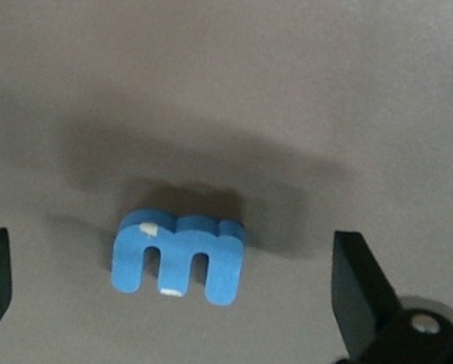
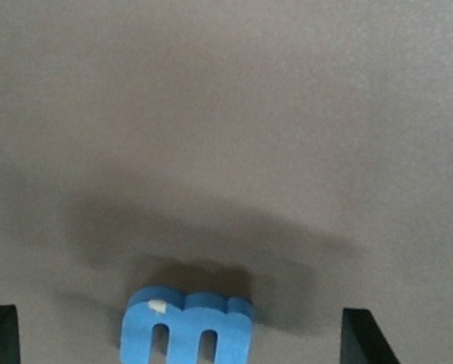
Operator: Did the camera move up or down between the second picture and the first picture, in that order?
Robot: down
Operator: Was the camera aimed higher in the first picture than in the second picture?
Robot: no
